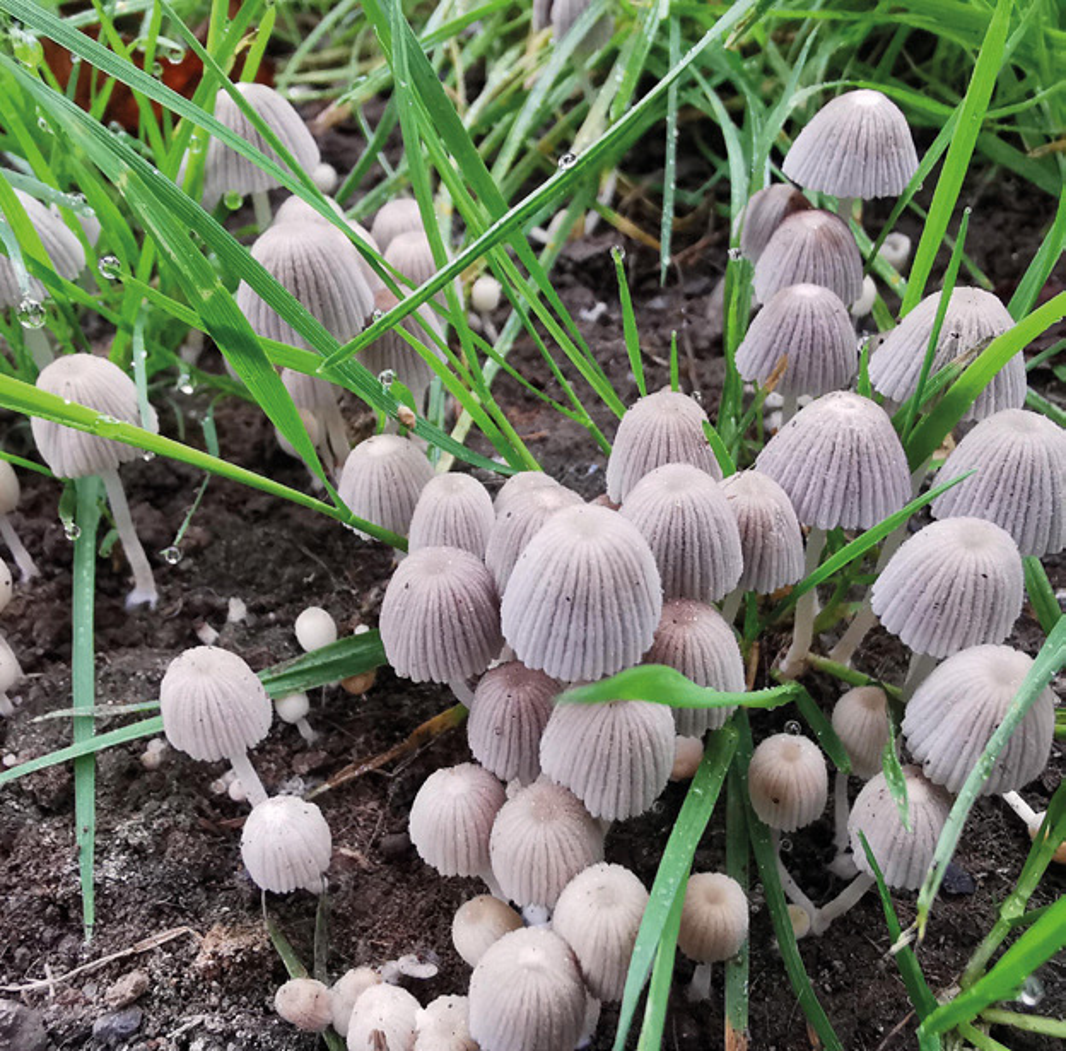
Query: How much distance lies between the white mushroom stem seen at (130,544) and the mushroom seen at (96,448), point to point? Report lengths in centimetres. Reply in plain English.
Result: About 1.9 centimetres, straight-line.
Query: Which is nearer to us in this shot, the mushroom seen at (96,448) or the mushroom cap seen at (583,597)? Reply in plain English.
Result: I'd say the mushroom cap.
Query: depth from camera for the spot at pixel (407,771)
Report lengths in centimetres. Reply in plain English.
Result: Its depth is about 19.8 centimetres.
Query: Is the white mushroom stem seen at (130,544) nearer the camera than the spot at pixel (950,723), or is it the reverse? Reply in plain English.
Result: The spot at pixel (950,723) is nearer the lens.
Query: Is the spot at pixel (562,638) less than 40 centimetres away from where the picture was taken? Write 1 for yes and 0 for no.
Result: 1
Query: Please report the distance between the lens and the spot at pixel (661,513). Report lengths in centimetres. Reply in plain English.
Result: Roughly 16.5 centimetres from the viewpoint.
